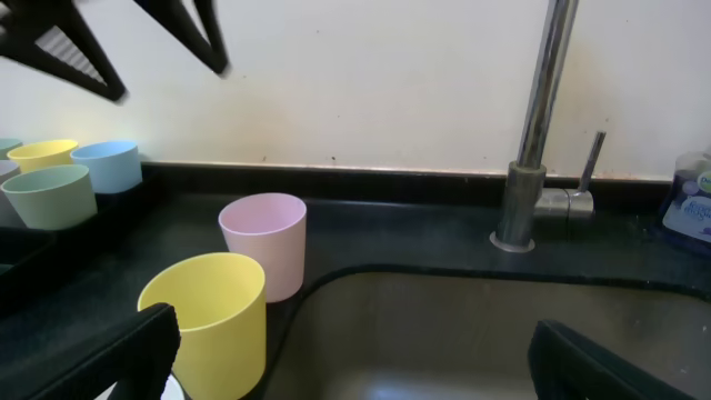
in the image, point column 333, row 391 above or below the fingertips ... Below.
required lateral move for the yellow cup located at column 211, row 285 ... Left.
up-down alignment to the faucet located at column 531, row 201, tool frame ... 9.8 cm down.
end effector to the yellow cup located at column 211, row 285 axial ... 13.3 cm.
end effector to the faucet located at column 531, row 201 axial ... 26.2 cm.
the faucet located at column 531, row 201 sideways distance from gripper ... 17.7 cm to the right.
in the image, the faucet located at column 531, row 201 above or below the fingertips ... Above.
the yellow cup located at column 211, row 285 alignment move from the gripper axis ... 10.6 cm to the left, 10.1 cm down.
